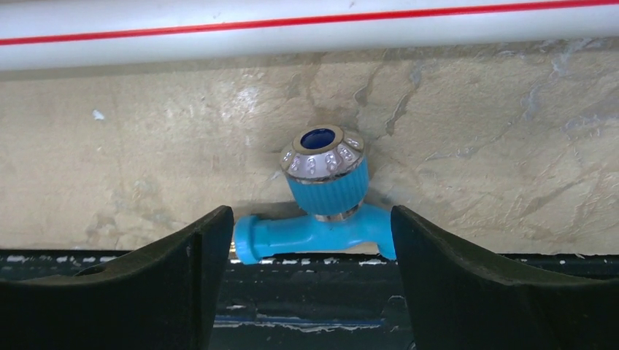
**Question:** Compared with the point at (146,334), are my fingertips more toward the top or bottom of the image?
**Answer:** top

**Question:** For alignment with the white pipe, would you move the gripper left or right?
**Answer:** left

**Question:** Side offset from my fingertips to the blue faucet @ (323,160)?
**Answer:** right 0.2 in

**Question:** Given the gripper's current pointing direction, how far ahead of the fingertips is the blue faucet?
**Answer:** 0.2 in

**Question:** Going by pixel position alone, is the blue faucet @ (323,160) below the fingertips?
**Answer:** no

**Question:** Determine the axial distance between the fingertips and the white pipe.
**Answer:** 1.4 in

